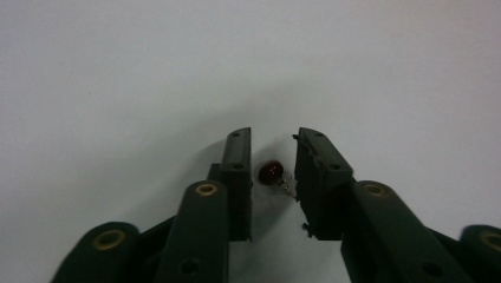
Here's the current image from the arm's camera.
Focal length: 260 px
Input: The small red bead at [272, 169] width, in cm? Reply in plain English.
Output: I'd put it at 1.1 cm.
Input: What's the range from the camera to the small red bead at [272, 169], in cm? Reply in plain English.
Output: Its depth is about 11.4 cm.
